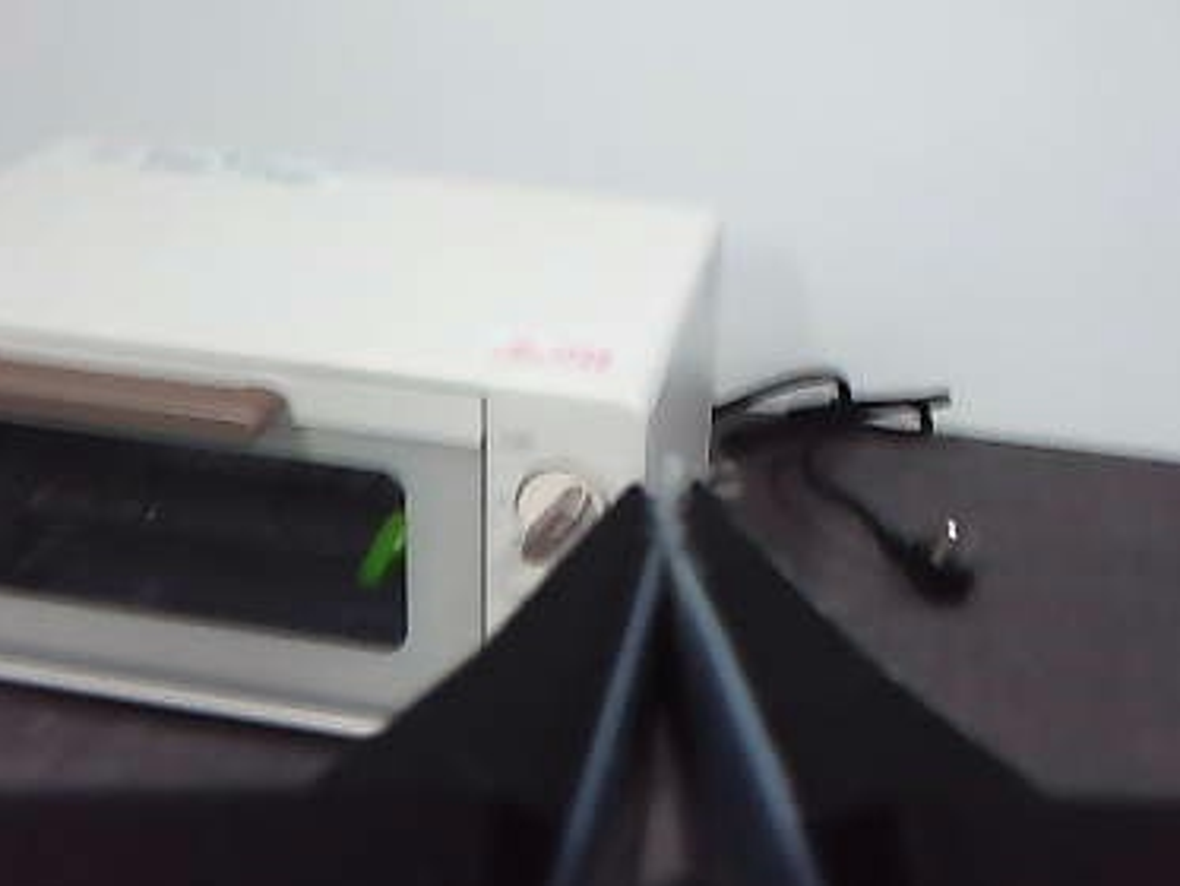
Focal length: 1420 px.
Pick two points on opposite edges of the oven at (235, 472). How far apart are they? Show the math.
Physical size ≈ 26.2 cm
Endpoints: (212, 715), (264, 173)
Size in pixels = sqrt((264 - 212)^2 + (715 - 173)^2) = 544 px
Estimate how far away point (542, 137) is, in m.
0.91
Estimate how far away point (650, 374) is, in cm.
56.2
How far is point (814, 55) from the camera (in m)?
0.85
